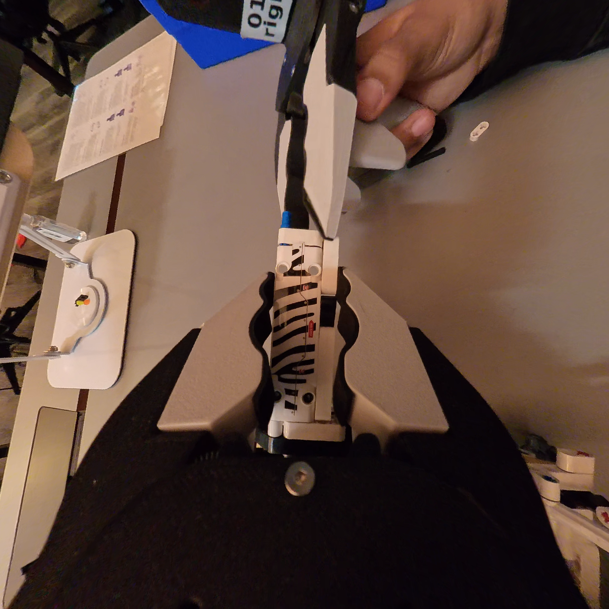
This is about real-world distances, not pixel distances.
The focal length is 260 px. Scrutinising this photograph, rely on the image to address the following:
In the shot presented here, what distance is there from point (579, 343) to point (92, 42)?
3.356m

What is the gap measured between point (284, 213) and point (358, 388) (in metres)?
0.104

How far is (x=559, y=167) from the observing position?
0.188m

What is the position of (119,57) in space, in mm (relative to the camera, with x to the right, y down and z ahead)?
(-349, -466, 482)

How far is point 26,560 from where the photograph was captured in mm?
336

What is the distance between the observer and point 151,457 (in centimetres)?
5.7

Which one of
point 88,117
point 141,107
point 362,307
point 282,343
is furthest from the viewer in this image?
point 88,117

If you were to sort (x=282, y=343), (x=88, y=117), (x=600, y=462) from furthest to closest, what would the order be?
(x=88, y=117) → (x=600, y=462) → (x=282, y=343)

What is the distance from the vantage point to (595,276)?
17.0 centimetres

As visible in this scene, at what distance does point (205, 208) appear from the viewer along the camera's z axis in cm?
32.3

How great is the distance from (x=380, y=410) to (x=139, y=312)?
361mm

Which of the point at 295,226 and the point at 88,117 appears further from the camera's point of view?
the point at 88,117

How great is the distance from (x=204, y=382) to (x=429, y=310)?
0.607 feet

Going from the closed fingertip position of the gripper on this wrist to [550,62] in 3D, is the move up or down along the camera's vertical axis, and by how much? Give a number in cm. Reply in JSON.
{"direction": "up", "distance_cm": 17.8}

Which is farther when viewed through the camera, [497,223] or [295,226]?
[497,223]

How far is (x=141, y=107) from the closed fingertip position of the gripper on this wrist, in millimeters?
488

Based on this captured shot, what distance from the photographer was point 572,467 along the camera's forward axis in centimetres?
12.4

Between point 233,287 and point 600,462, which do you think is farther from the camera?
point 233,287

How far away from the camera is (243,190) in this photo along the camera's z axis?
12.00 inches

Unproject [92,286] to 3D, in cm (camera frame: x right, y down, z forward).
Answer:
(-30.7, -2.5, 37.0)

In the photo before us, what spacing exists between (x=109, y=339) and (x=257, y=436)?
31.8 centimetres

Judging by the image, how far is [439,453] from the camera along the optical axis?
0.191 ft

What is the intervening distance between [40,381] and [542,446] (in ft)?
1.976

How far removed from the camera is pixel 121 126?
17.01 inches

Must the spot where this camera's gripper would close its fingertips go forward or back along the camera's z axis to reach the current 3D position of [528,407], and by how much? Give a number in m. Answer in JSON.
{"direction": "forward", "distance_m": 0.019}

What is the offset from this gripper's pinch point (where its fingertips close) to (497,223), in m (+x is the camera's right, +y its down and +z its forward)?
(0.149, -0.048, 0.045)

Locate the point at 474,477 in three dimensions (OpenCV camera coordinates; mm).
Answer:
(36, 37, 54)
